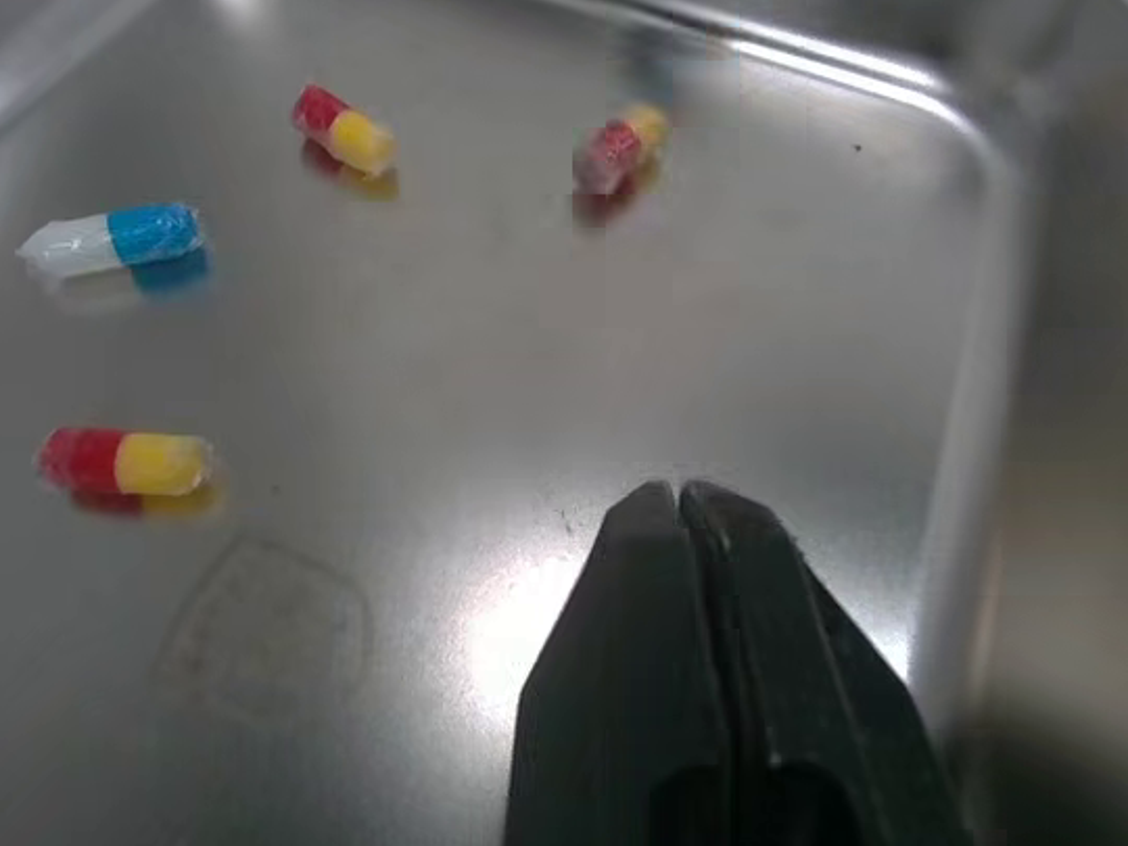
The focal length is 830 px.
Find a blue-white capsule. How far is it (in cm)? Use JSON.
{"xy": [143, 235], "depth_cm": 12.1}
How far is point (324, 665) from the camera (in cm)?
9.4
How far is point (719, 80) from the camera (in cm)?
15.3
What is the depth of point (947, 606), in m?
0.099
